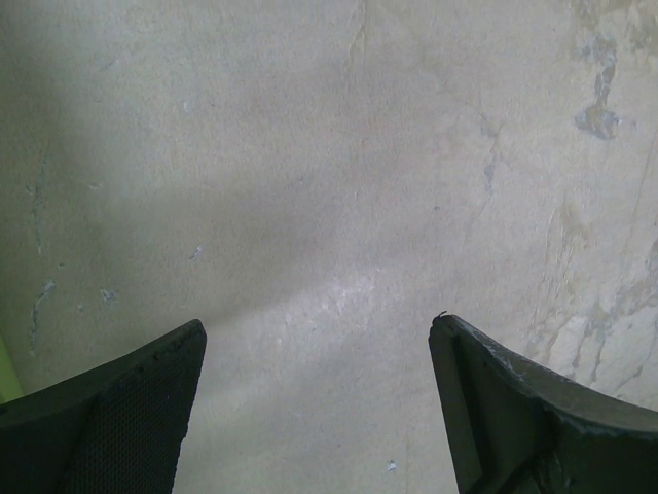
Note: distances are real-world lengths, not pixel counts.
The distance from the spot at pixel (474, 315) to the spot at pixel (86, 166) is 197 mm.
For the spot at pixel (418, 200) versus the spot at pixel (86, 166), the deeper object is the spot at pixel (418, 200).
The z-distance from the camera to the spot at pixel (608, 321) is 276 mm.
